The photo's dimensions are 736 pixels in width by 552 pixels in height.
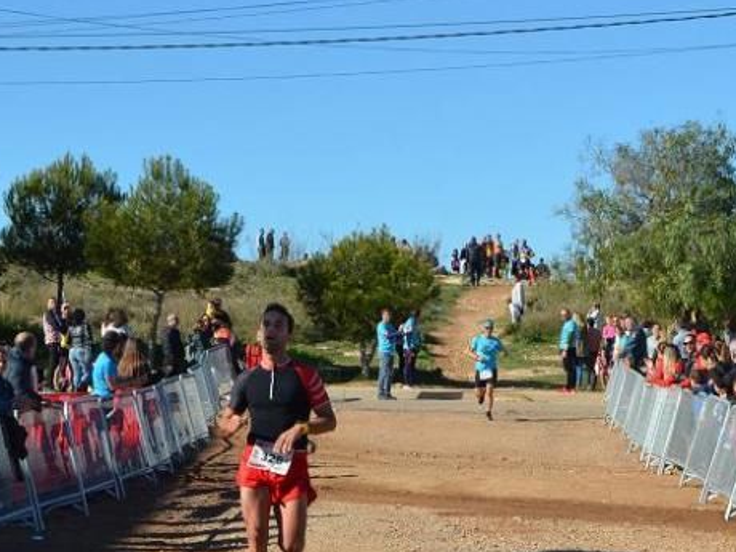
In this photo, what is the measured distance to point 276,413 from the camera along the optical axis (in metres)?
9.11

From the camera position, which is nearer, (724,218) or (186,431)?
(186,431)

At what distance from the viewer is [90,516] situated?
1551cm

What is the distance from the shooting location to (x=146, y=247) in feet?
182

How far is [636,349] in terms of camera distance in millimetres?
32033

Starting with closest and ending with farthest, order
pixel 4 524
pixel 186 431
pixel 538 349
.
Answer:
pixel 4 524
pixel 186 431
pixel 538 349

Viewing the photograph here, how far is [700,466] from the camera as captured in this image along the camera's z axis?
1847cm

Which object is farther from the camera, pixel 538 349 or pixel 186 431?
pixel 538 349

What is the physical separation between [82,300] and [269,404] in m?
54.2

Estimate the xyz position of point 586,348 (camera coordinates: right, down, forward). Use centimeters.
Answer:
(542, 178, 3926)

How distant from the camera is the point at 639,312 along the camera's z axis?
4622 cm

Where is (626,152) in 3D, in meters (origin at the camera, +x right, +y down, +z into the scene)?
(8.54, -4.08, 52.47)

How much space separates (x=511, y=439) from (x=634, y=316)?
72.1 ft

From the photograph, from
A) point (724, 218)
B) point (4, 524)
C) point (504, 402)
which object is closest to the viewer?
point (4, 524)

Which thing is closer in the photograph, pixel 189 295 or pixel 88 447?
pixel 88 447

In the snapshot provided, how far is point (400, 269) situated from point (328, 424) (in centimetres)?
3808

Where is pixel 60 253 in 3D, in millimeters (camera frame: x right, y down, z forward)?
(-11633, -827, 61275)

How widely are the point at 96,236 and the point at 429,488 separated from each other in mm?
39360

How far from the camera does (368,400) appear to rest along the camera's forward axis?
1294 inches

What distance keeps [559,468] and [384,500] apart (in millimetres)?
5260

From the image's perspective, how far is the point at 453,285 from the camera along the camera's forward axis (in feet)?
235

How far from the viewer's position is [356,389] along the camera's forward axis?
3757cm

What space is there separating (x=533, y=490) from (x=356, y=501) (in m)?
2.71
